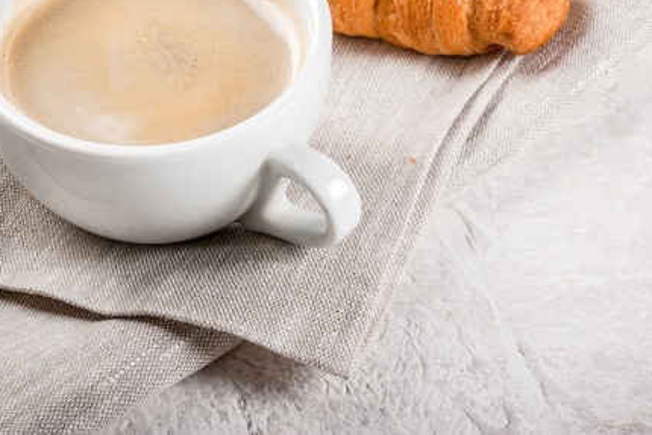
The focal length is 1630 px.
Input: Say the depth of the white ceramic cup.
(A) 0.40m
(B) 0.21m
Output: A
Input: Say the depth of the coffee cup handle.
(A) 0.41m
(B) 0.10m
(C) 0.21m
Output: A
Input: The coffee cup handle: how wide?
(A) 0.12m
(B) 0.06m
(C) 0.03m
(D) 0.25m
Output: C
